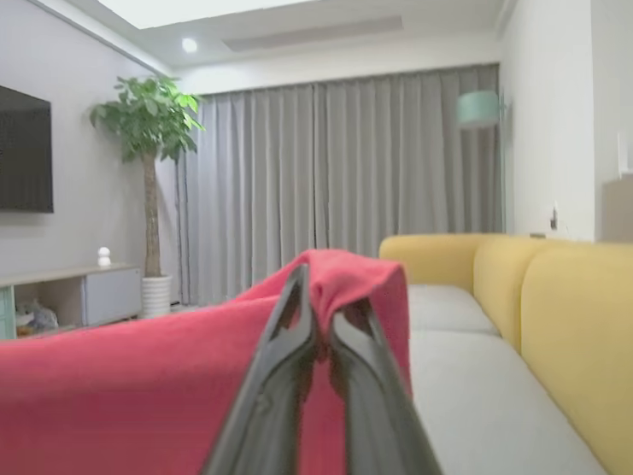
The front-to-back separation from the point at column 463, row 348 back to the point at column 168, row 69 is 8.7 ft.
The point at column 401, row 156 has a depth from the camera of 11.7 ft.
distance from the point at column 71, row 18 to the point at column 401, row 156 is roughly 8.5 ft
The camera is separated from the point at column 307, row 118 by 12.3 ft.
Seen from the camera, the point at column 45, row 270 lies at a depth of 8.6 ft.
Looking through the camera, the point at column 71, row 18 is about 9.3 ft away.
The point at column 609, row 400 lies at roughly 2.3 ft from the camera.
